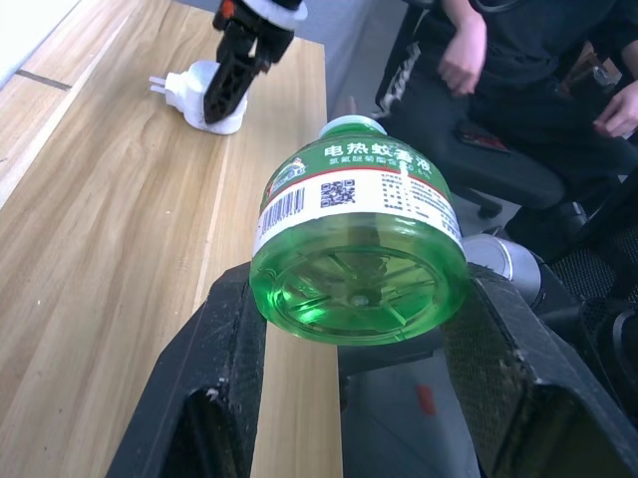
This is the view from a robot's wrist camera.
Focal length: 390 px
The length of the green bottle near 360,264 is what (cm)? Roughly is fine. Reply in plain English.
Answer: My estimate is 6 cm.
Is the green bottle near 360,264's width under 7.3 cm?
Answer: Yes
camera to the green bottle near 360,264 distance pls
In cm, please. Roughly is fine. Reply in plain English.
Answer: It's 7 cm away.
